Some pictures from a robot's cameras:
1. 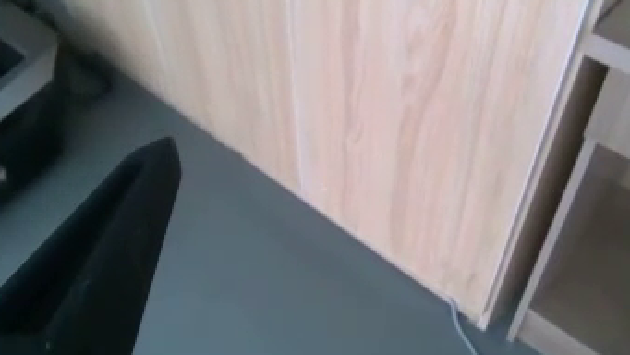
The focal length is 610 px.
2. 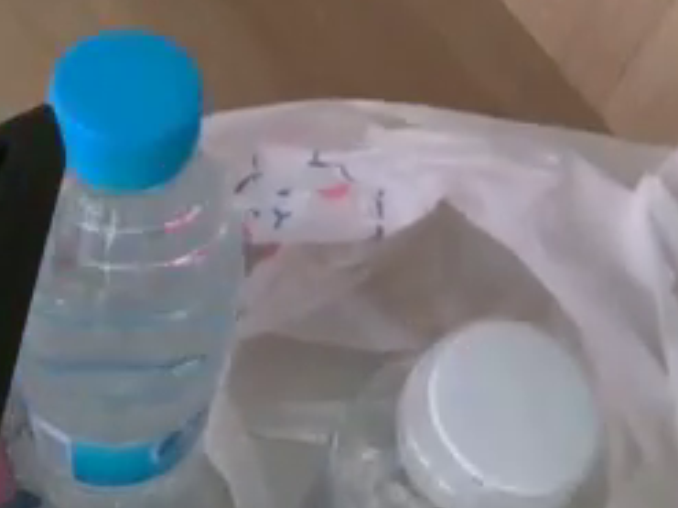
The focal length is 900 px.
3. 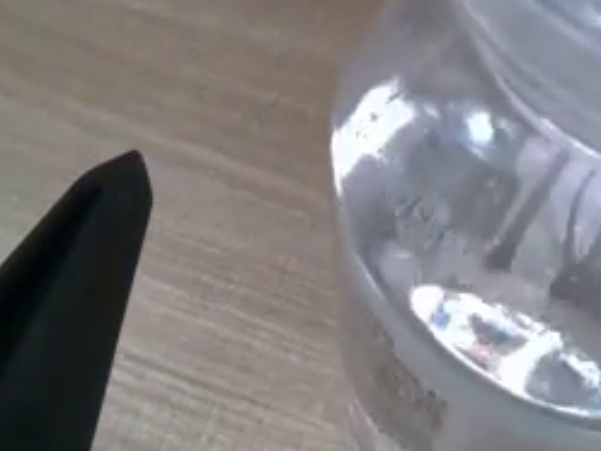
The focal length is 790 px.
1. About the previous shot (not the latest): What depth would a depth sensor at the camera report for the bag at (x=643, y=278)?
approx. 25.8 cm
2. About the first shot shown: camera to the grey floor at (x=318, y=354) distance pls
approx. 109.4 cm
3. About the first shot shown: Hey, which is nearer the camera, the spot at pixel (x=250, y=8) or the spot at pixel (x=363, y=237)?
the spot at pixel (x=250, y=8)
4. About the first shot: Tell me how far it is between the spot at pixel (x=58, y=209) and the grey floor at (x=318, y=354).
approx. 61.4 cm
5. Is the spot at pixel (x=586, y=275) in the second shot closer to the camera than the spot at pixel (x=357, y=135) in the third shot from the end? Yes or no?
yes
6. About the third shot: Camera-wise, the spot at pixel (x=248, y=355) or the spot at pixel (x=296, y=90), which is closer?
the spot at pixel (x=248, y=355)
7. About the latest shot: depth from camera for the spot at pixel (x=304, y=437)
approx. 20.5 cm
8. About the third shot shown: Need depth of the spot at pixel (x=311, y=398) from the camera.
approx. 20.9 cm
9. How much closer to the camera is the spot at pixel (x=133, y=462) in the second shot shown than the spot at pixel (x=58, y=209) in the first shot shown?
103.2 cm
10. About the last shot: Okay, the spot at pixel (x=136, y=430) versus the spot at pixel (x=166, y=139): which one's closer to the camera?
the spot at pixel (x=136, y=430)
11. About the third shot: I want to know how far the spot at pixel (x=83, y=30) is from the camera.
approx. 27.4 cm
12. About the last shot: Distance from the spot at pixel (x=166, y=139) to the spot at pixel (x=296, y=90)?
approx. 4.4 cm
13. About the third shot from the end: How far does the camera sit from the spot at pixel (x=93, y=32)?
approx. 142.0 cm
